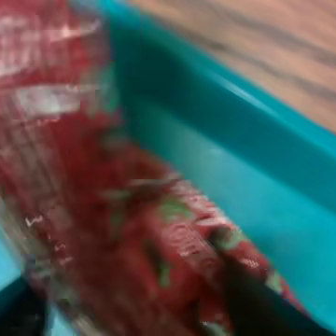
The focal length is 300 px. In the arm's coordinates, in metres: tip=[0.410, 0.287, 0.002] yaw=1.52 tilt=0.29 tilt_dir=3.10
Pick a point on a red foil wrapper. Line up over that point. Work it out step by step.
Red foil wrapper: at (122, 205)
Spot straight below the gripper: (136, 278)
Gap right in the picture ≈ -0.004 m
Gap up in the picture ≈ 0.027 m
Picture right, in the arm's axes = (cos(yaw), sin(yaw)) = (cos(1.52), sin(1.52)) = (0.051, 0.999)
Picture up, in the arm's axes = (-sin(yaw), cos(yaw)) = (-0.999, 0.051)
Move = gap right × picture right + gap up × picture up = -0.004 × (0.051, 0.999) + 0.027 × (-0.999, 0.051) = (-0.027, -0.003) m
Target = tip + move = (0.410, 0.287) + (-0.027, -0.003) = (0.383, 0.284) m
Length of the move = √((-0.027)² + (-0.003)²) = 0.027 m
Lined up to begin with (within 0.02 m)? 0.027 ≥ 0.02, so no
